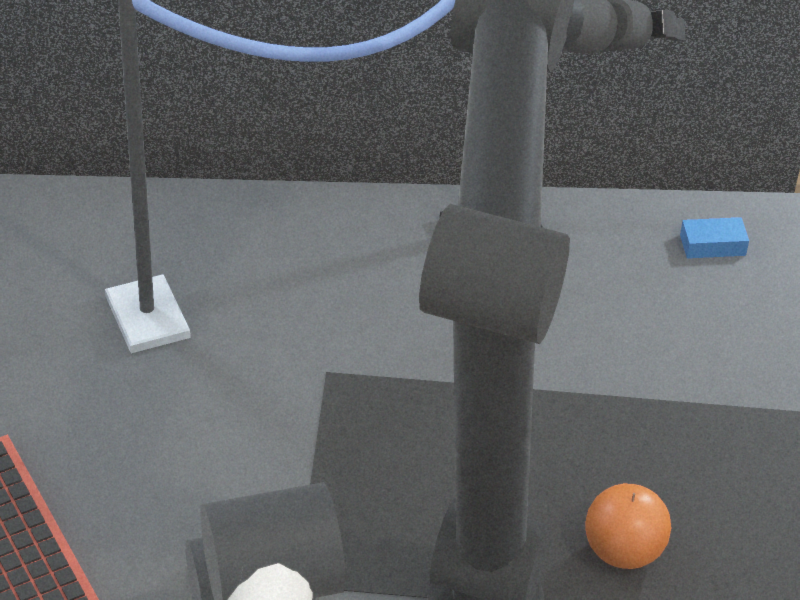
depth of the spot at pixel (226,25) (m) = 2.30
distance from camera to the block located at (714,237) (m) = 2.24
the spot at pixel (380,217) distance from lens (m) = 2.27
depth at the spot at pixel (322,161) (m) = 2.44
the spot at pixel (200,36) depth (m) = 1.92
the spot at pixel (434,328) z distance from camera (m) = 2.16
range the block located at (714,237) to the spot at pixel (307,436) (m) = 0.51
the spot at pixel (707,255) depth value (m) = 2.25
